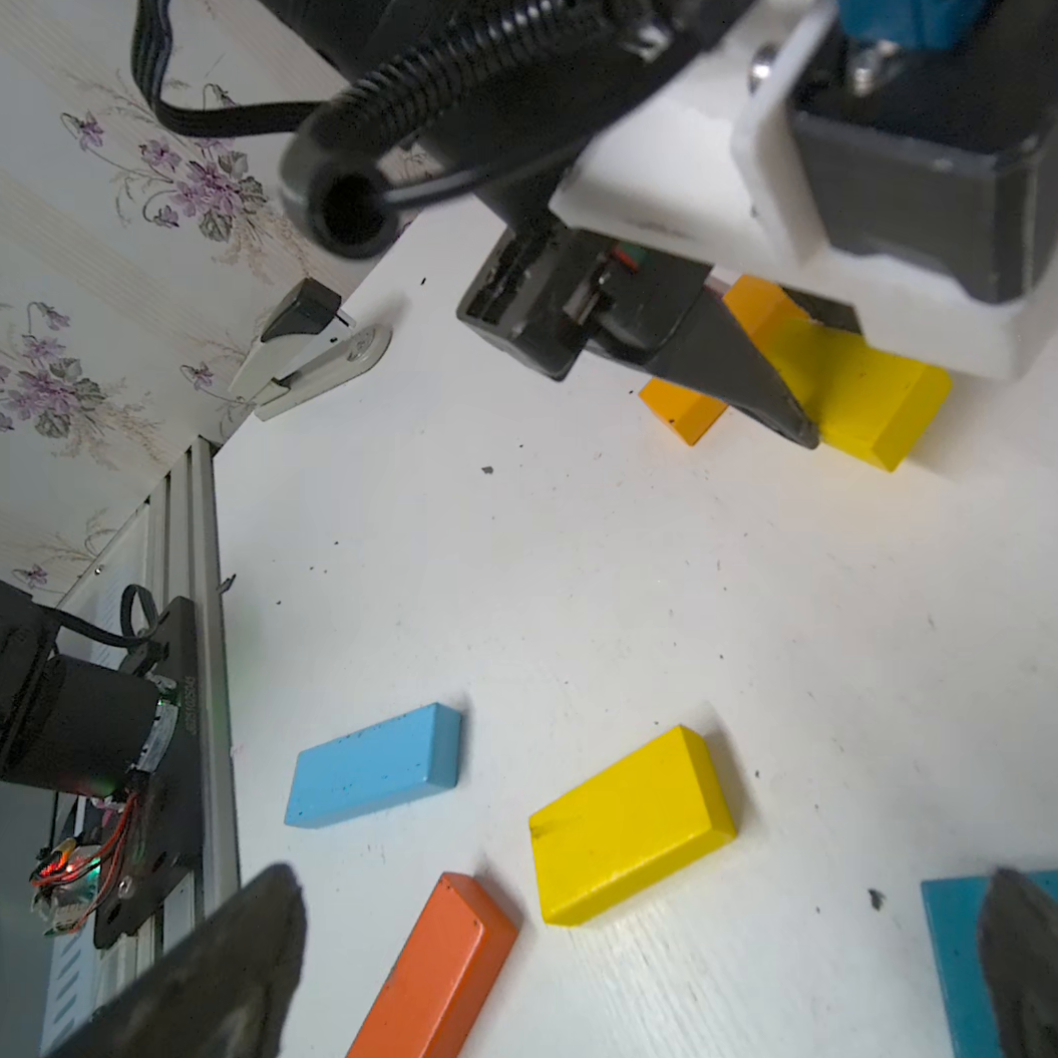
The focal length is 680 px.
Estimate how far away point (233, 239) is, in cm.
56.5
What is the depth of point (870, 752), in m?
0.18
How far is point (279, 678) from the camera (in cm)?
36.1
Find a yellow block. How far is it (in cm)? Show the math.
Pixel: (643, 817)
Edges: (538, 875), (716, 777)
Apparent span = sqrt((716 - 538)^2 + (875 - 777)^2) = 203 px
Actual span ≈ 6.2 cm
Depth = focal length * actual span / apparent span = 680 * 6.2 / 203 = 20.8 cm
